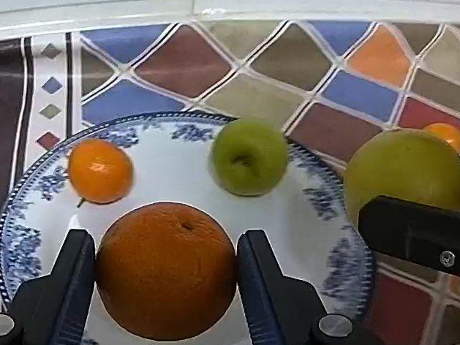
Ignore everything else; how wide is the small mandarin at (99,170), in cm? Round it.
That'd be about 4 centimeters.
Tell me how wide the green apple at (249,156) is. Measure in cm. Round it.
I'd say 5 centimeters.
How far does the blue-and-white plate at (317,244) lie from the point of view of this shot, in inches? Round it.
Somewhere near 10 inches.
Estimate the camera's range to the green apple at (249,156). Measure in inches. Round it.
The camera is 10 inches from the green apple at (249,156).
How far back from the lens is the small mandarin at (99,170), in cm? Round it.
Its depth is about 26 centimeters.
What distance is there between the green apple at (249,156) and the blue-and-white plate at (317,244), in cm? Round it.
Close to 7 centimeters.
